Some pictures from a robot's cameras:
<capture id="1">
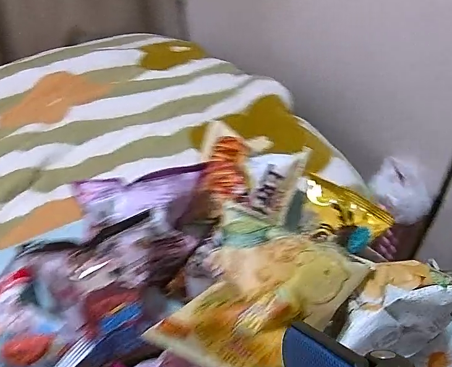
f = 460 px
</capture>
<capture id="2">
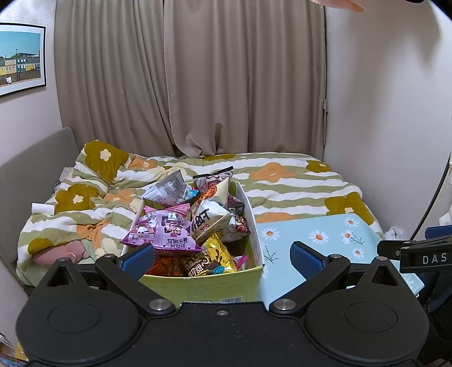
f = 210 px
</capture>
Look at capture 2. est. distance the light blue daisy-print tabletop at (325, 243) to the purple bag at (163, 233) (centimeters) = 43
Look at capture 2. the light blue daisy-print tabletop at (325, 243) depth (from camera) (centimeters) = 52
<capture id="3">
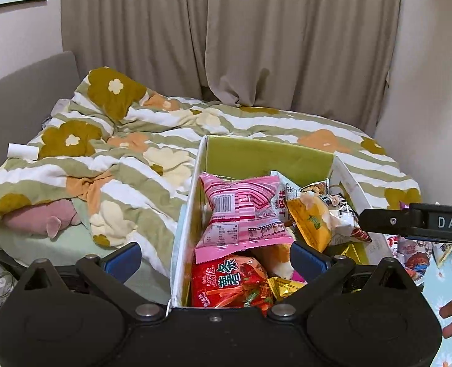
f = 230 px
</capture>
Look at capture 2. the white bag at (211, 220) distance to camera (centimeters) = 36
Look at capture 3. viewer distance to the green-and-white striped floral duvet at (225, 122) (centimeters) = 108
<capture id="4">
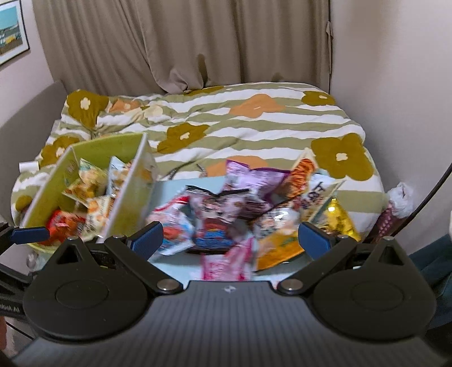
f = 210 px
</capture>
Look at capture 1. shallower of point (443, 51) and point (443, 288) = point (443, 288)
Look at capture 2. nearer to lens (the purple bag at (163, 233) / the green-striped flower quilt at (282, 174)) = purple bag
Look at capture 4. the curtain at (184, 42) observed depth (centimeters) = 114
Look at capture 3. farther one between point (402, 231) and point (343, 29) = point (343, 29)
